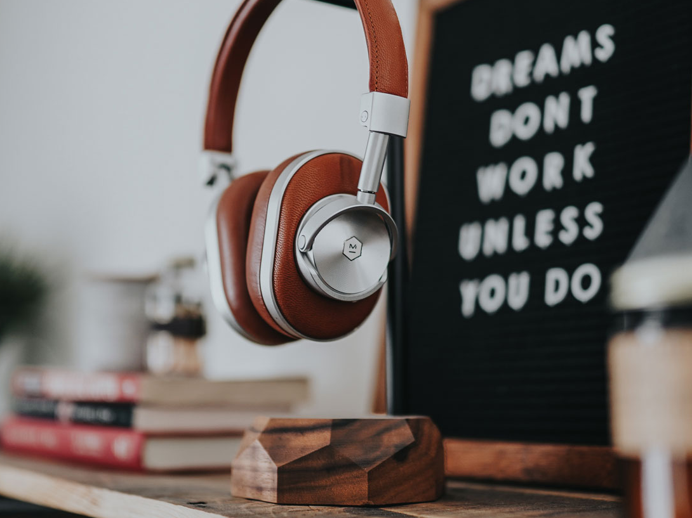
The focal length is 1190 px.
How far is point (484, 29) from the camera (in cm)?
78.2
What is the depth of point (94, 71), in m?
1.257
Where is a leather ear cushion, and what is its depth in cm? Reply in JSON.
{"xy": [285, 267], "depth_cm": 57.4}
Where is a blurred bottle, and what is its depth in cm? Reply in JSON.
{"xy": [176, 319], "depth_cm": 91.8}
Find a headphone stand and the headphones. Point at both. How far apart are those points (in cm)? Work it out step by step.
Headphone stand: at (340, 461), depth ≈ 58.4 cm
Headphones: at (308, 198), depth ≈ 58.0 cm
Offset in the image plane ≈ 13.0 cm
Depth offset = 58.4 - 58.0 = 0.4 cm
Total distance = √(offset in the image plane² + depth offset²) = √(13.0² + 0.4²) = 13.0 cm
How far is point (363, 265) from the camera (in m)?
0.581
